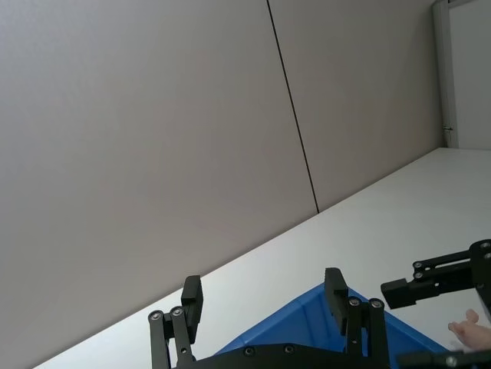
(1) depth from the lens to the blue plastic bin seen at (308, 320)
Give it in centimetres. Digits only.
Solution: 32.9
